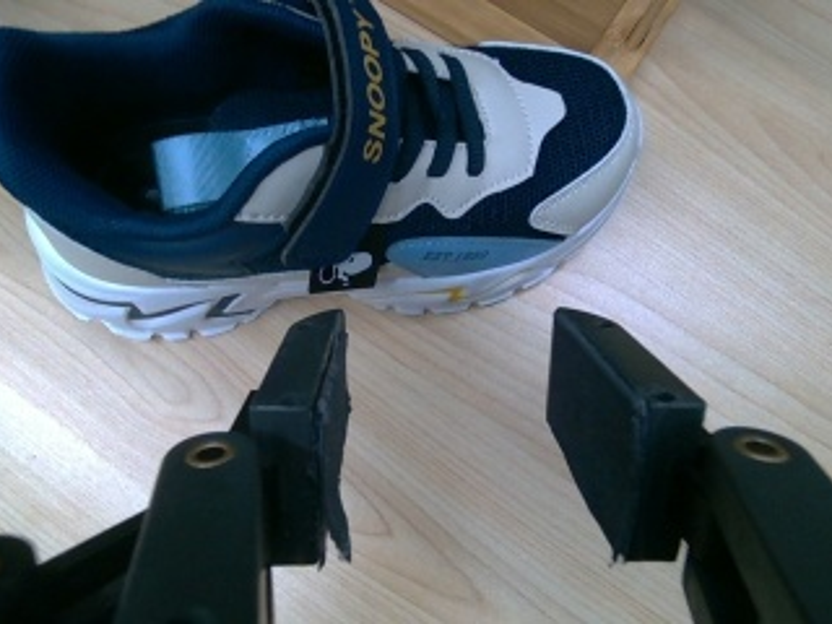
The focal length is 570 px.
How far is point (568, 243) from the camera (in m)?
0.211
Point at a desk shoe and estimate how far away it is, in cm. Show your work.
Position in the image: (386, 188)
Opposite edges: (7, 189), (638, 125)
Apparent size = sqrt((638 - 7)^2 + (189 - 125)^2) = 634 px
Physical size ≈ 19.0 cm
Distance from the camera = focal length * physical size / apparent size = 570 * 19.0 / 634 = 17.1 cm
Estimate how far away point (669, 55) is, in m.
0.256
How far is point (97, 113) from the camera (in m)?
0.162
